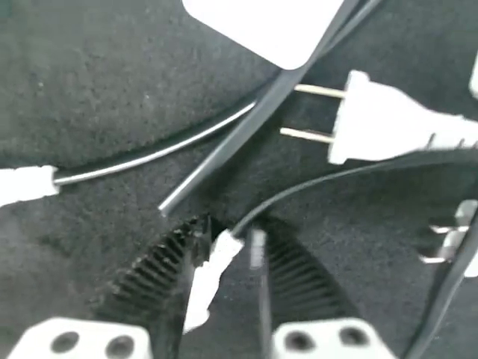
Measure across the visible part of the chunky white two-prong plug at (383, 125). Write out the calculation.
Physical size ≈ 2.1 cm
Edges: (368, 160), (399, 89)
Size in the image = √((399 − 368)² + (160 − 89)²) = 77 px
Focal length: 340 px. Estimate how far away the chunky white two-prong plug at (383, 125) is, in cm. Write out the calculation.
Depth = focal length × physical size ÷ size in the image = 340 × 2.1 ÷ 77 = 9.3 cm
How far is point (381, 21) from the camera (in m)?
0.081
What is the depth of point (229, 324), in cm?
13.9
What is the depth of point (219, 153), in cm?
9.7
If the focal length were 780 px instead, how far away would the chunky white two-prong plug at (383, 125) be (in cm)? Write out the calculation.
Depth = focal length × physical size ÷ size in the image = 780 × 2.1 ÷ 77 = 21.3 cm
